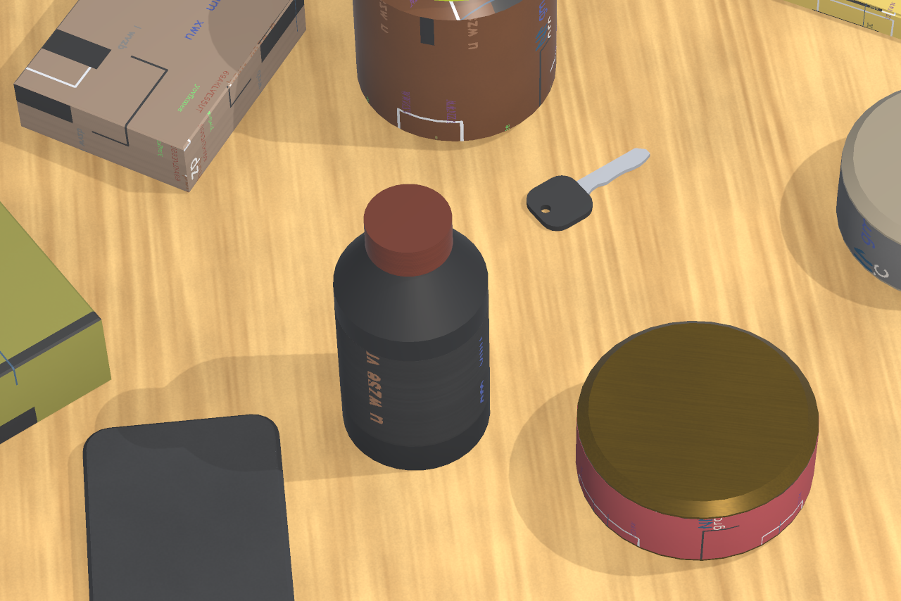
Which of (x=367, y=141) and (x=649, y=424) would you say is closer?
(x=649, y=424)

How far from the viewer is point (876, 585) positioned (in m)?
1.18

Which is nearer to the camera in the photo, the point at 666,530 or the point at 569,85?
the point at 666,530

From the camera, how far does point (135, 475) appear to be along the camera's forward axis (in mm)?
1203

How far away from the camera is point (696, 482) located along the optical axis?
1164mm

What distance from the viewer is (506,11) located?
1.25 meters

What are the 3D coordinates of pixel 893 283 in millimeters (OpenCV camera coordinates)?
(164, -6, 1251)

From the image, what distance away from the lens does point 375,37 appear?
1.27 meters

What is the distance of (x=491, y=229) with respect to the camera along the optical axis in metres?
1.28

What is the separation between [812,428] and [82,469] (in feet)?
0.86

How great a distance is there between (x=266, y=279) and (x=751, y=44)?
0.22m

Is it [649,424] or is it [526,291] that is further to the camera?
[526,291]

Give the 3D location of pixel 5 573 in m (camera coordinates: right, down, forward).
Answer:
(-0.156, 0.096, 1.188)

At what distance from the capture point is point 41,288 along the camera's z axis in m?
1.22

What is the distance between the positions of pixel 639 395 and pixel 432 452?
78 millimetres

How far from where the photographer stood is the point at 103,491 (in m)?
1.20

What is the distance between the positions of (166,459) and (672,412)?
0.18 metres
